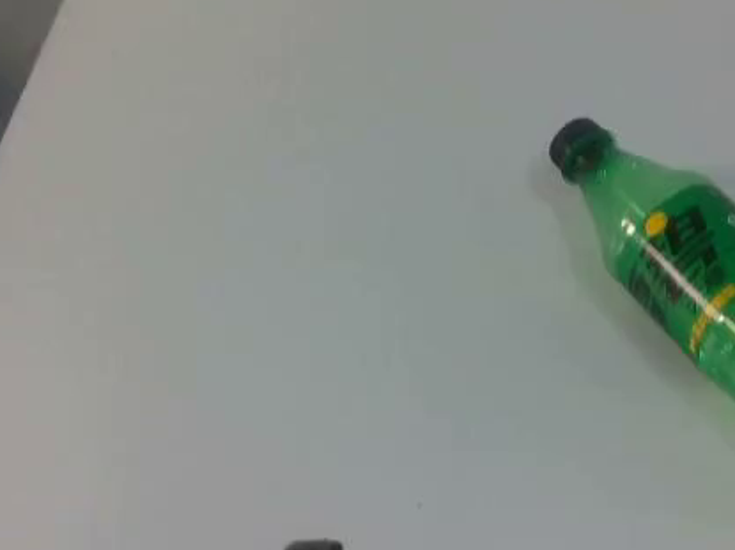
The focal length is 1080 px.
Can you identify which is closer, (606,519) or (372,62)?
(606,519)

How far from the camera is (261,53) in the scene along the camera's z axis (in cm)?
68.6

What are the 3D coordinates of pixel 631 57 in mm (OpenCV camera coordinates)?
(155, -127, 644)

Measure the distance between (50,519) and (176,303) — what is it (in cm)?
12.8

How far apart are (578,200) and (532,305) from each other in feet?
0.250

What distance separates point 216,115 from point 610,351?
0.924ft

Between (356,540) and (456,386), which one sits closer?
(356,540)

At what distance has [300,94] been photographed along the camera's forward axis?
65.4cm

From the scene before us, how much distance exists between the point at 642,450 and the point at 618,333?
0.065 m

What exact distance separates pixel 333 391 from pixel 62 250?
0.182 m

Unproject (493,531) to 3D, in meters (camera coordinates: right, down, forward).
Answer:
(0.052, 0.106, 0.443)

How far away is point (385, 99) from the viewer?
64.3 centimetres

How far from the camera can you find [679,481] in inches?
17.73

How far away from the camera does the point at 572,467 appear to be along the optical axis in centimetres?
46.0

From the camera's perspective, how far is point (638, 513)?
1.451ft

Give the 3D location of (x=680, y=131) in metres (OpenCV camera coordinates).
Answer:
(0.171, -0.078, 0.596)

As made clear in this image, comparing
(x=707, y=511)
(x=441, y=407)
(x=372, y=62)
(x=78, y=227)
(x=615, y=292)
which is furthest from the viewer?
(x=372, y=62)

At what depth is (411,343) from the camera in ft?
1.691

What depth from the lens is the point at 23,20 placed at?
0.853 metres

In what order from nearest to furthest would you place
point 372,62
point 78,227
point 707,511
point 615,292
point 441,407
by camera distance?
point 707,511 < point 441,407 < point 615,292 < point 78,227 < point 372,62

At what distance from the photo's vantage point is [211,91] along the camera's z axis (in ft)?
2.183

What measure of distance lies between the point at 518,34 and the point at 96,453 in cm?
36.1
